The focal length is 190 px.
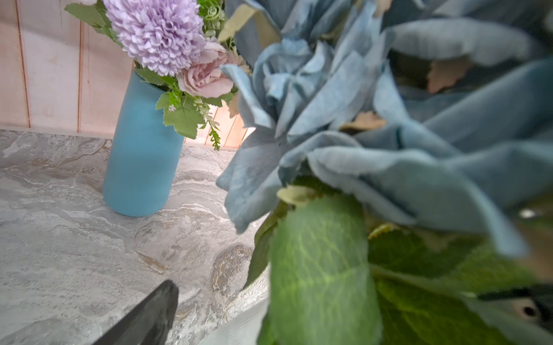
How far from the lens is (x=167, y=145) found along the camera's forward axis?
277 mm

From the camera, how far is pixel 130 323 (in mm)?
67

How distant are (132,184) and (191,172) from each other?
188 millimetres

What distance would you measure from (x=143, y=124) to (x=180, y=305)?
0.244 m

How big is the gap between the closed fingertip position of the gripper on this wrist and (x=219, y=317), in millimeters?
268

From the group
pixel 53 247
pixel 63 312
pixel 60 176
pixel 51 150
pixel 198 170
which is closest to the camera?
pixel 63 312

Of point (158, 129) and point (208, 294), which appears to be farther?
point (208, 294)

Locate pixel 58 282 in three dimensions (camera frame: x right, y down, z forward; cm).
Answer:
(-25.9, 11.9, 23.5)

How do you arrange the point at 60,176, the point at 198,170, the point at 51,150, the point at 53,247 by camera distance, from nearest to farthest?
the point at 53,247 < the point at 60,176 < the point at 51,150 < the point at 198,170

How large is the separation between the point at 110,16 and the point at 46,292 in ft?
0.952

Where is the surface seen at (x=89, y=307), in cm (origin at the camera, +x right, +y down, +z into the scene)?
(-22.1, 14.7, 23.4)

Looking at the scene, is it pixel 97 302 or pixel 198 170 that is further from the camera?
pixel 198 170

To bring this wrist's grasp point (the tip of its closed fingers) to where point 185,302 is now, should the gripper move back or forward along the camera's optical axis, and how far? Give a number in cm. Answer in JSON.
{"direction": "forward", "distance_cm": 19.7}

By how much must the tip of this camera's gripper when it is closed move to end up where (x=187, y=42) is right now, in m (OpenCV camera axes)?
(-0.057, -0.140, 0.041)

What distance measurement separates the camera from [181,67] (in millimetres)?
144

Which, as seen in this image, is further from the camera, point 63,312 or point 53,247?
point 53,247

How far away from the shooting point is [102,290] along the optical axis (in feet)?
0.823

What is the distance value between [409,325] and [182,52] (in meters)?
0.186

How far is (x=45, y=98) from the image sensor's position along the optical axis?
1.143ft

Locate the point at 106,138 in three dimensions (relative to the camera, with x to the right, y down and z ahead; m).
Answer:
(-0.350, -0.078, 0.411)

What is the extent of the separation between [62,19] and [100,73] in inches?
3.23

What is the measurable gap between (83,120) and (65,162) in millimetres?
115

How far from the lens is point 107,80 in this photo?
38.2cm

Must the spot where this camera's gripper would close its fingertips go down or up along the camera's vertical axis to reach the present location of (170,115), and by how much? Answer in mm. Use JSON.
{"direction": "up", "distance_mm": 107}

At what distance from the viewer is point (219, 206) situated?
1.483ft

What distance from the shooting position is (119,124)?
26.0cm

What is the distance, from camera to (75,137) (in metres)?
0.374
